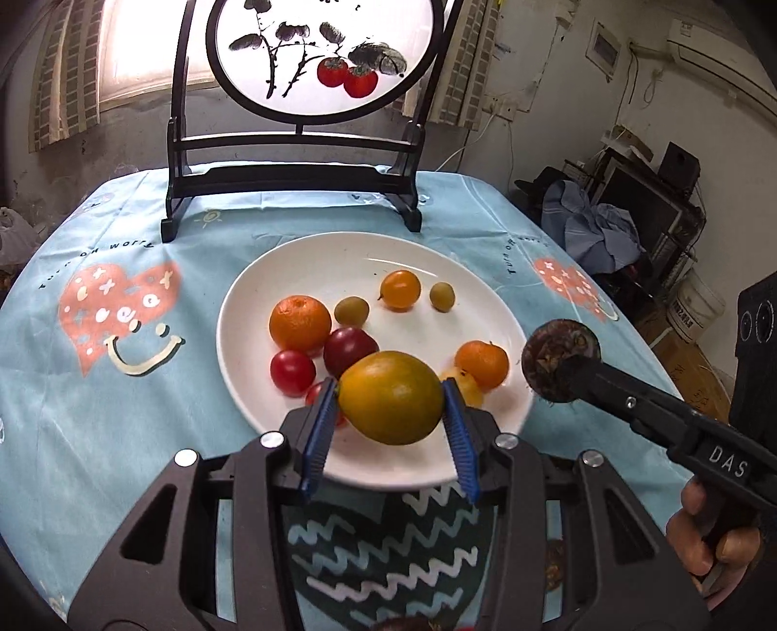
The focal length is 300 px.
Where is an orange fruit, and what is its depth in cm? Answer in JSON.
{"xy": [300, 323], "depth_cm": 19.8}
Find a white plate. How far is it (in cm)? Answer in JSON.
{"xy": [333, 266], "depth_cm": 29.7}
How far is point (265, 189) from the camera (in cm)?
37.0
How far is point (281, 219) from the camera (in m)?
0.36
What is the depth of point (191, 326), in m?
0.21
